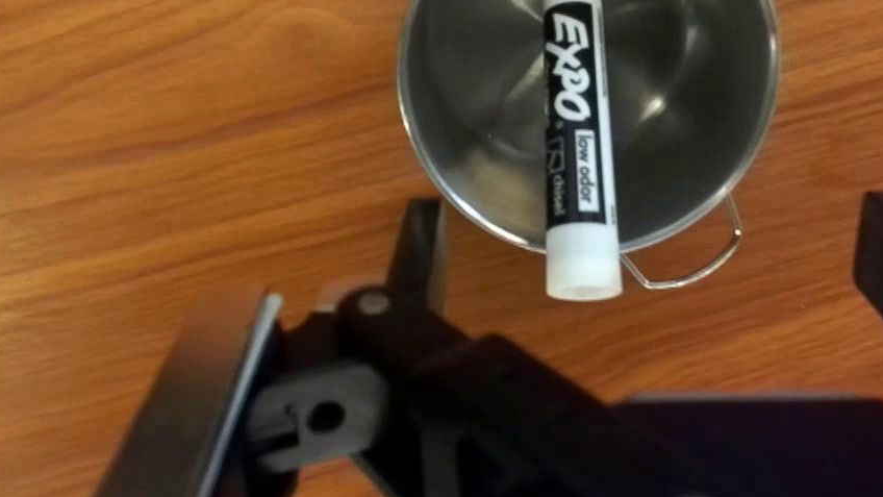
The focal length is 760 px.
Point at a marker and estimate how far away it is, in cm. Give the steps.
Location: (584, 277)
Opposite edges: (546, 97), (608, 94)
Size in pixels = √((608 − 546)² + (97 − 94)²) = 62 px
True size ≈ 1.6 cm
Distance from the camera = focal length × true size / size in pixels = 760 × 1.6 / 62 = 19.6 cm
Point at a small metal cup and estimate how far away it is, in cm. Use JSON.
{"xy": [690, 15], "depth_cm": 24.0}
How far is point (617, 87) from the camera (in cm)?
25.6
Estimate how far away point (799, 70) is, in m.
0.264
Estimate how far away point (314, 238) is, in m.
0.269
